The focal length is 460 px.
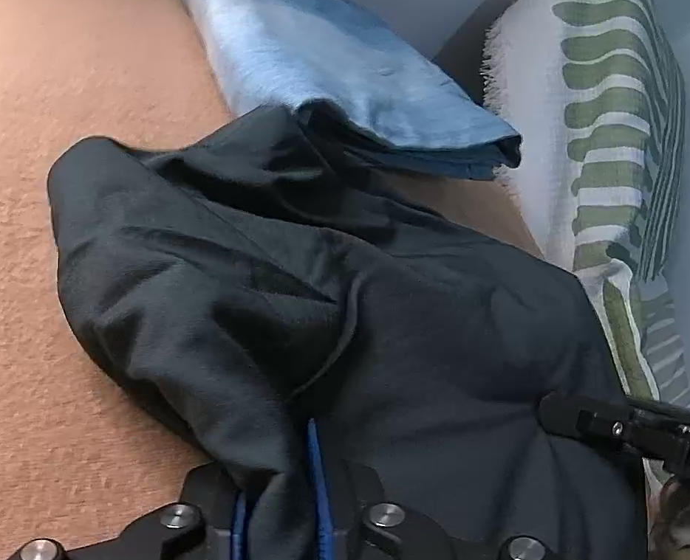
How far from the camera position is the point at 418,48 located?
1.898 ft

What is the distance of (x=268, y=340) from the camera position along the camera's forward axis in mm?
110

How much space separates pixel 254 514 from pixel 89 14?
270 millimetres

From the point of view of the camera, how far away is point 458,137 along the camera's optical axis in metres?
0.29

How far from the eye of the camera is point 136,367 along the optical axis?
0.298 ft

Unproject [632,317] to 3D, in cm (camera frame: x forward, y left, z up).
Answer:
(40.9, -30.7, -3.3)

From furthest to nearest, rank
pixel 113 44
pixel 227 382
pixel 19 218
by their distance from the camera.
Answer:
pixel 113 44, pixel 19 218, pixel 227 382

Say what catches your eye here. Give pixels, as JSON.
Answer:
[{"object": "dark pants", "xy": [291, 280]}]

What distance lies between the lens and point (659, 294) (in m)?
0.72

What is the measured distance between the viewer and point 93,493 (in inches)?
3.43

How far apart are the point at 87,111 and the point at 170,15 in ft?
0.47

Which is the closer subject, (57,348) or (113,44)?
(57,348)

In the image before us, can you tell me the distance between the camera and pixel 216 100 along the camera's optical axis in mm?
217

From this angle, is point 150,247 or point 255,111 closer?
point 150,247

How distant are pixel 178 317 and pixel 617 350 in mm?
480

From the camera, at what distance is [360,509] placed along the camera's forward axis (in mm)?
78

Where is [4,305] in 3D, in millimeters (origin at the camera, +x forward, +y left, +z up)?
(96, 91, -5)

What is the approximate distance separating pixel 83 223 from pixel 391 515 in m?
0.10
